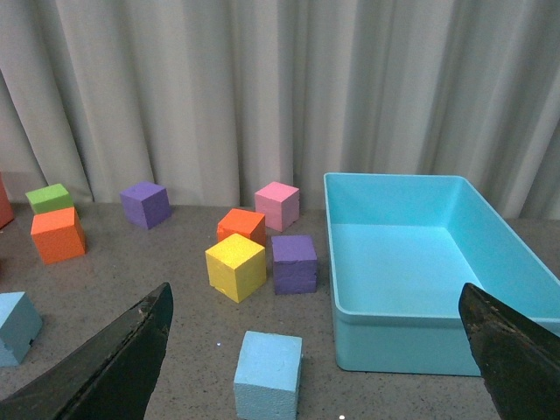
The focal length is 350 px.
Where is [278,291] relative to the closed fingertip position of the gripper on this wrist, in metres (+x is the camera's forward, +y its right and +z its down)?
(0.385, -0.010, 0.086)

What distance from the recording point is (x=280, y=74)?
581 millimetres

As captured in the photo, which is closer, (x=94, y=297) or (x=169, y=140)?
(x=94, y=297)

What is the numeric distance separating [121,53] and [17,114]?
0.774 ft

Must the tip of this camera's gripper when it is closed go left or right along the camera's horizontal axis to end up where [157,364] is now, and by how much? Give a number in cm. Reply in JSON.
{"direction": "left", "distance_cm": 4.0}

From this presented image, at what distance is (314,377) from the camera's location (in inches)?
14.95

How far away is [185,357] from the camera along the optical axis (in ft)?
1.322

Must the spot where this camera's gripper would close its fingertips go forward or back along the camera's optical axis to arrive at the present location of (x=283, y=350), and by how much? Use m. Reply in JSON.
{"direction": "forward", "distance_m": 0.244}

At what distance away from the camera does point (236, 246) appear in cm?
48.3

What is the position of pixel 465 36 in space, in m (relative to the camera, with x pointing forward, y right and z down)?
(0.581, 0.312, -0.300)

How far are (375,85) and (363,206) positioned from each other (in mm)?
222

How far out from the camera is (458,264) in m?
0.542

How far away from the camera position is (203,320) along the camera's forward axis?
0.450 metres

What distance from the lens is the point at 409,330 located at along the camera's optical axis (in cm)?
33.4

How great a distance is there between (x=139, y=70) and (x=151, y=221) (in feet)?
0.887

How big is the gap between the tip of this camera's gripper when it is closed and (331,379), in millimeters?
322

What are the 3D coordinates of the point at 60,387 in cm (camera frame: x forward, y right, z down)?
(6.4, -4.1, 3.2)

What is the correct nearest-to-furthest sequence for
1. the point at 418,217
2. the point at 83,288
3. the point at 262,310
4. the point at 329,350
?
the point at 329,350 → the point at 262,310 → the point at 83,288 → the point at 418,217

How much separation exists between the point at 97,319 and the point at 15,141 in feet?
1.452

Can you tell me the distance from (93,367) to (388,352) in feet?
1.128

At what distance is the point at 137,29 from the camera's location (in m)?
0.579

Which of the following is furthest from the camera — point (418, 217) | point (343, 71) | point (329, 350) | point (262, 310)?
point (418, 217)

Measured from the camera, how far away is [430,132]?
25.31 inches

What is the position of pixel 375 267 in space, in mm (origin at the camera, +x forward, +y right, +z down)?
(539, 147, 82)

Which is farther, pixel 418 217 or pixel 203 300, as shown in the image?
pixel 418 217

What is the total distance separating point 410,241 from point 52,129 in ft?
2.235
